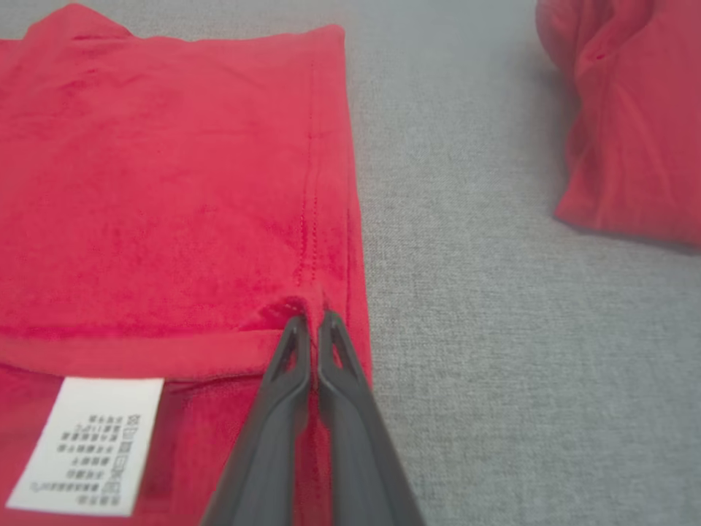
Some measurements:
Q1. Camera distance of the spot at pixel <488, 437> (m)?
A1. approximately 0.112 m

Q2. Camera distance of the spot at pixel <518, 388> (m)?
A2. approximately 0.121 m

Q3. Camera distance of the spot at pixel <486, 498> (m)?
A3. approximately 0.104 m

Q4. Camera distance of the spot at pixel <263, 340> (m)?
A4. approximately 0.112 m

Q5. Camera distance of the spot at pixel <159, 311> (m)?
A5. approximately 0.116 m

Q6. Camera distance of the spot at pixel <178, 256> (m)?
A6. approximately 0.127 m

